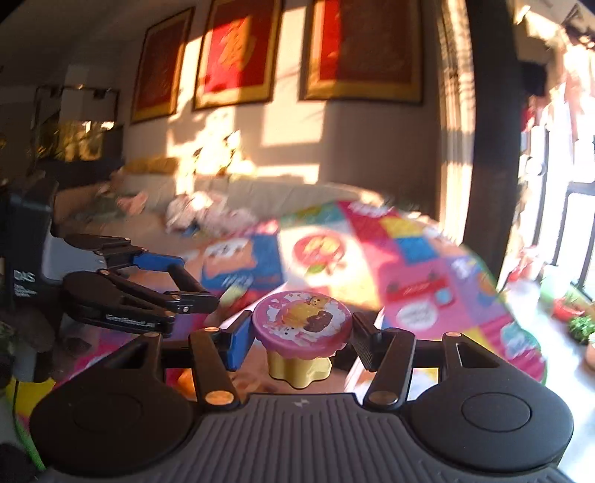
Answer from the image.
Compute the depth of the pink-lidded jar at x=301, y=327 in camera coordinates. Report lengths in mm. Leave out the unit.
119

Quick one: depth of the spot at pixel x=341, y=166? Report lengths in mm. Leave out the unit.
1533

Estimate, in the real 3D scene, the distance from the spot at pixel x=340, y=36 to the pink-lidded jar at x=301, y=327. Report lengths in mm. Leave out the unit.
1794

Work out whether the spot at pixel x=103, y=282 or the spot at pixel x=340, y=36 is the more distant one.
spot at pixel x=340, y=36

